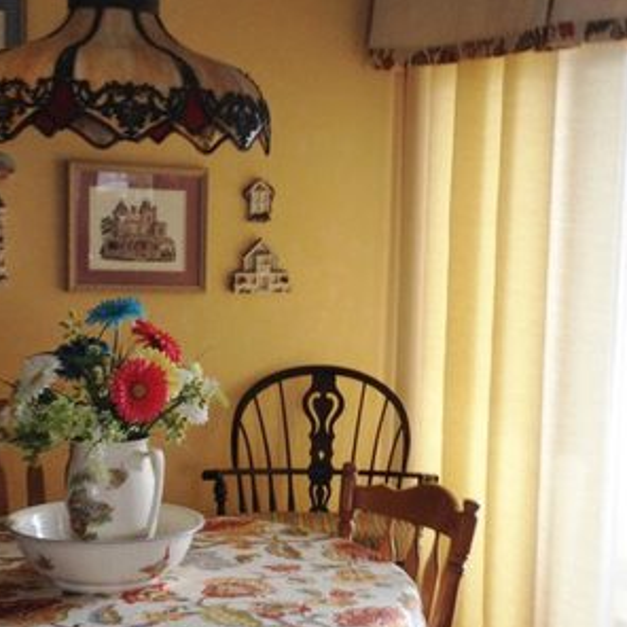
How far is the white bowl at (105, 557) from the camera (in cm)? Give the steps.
Edges: (8, 522), (203, 527)
True span ≈ 35.3 cm
Span in pixels = √((203 − 8)² + (527 − 522)²) = 195 px
Focal length ≈ 1320 px
Distance from the camera = focal length × true span ÷ span in pixels = 1320 × 35.3 ÷ 195 = 239.0 cm
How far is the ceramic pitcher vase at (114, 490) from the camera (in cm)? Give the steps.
Edges: (114, 442), (114, 540)
True span ≈ 17.9 cm
Span in pixels = 540 − 442 = 98 px
Distance from the camera = focal length × true span ÷ span in pixels = 1320 × 17.9 ÷ 98 = 241.1 cm
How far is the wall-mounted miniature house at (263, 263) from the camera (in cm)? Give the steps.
Edges: (228, 281), (290, 280)
True span ≈ 19.2 cm
Span in pixels = √((290 − 228)² + (281 − 280)²) = 62 px
Distance from the camera = focal length × true span ÷ span in pixels = 1320 × 19.2 ÷ 62 = 408.8 cm
